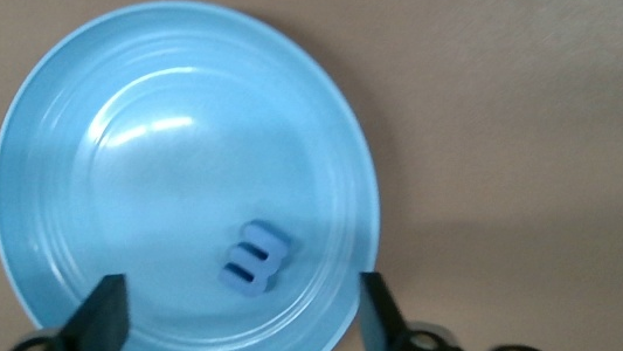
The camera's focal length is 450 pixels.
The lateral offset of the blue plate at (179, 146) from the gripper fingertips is 4cm to the left.
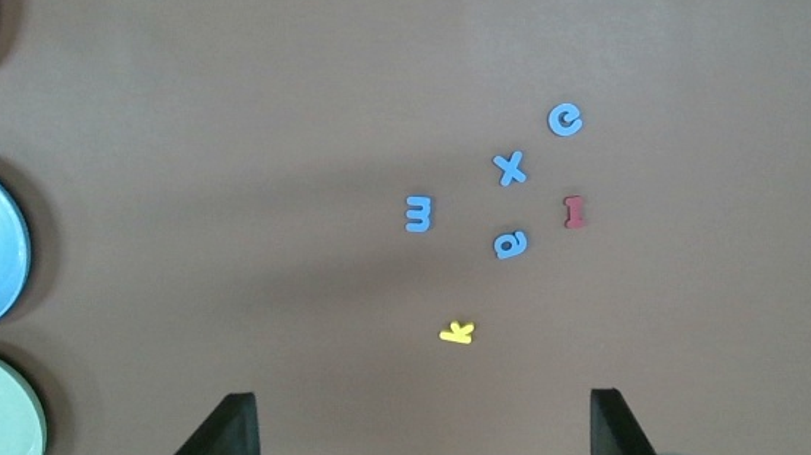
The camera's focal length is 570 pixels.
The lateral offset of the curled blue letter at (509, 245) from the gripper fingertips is 6cm to the right.
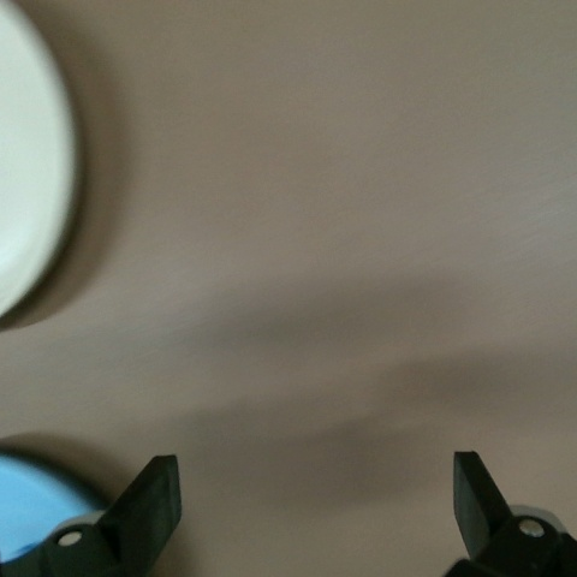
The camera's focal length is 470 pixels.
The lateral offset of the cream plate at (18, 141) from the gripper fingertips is 18cm to the left.
